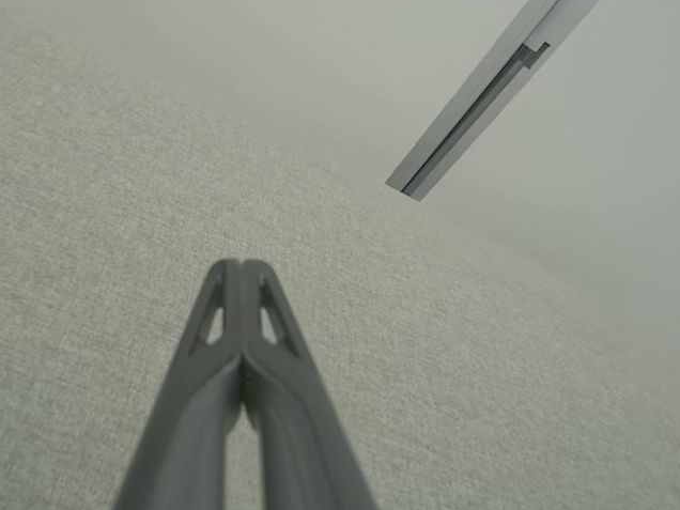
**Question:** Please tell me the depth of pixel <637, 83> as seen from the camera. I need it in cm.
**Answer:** 72.3

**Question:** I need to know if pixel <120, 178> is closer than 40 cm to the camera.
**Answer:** Yep

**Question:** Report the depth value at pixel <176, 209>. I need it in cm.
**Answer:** 26.4

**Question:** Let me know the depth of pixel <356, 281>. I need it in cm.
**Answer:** 30.5

